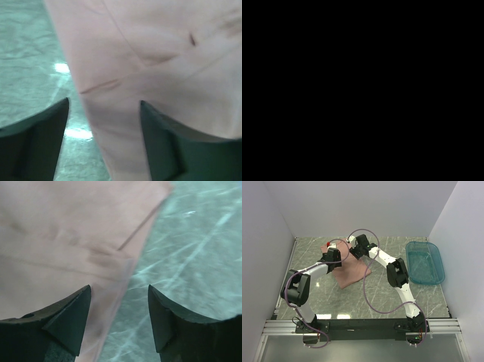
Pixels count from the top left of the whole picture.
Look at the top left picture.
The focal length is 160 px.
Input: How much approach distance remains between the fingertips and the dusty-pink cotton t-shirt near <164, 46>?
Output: It's 87 millimetres.
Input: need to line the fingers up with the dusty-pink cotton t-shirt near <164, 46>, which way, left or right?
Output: Going by the photo, right.
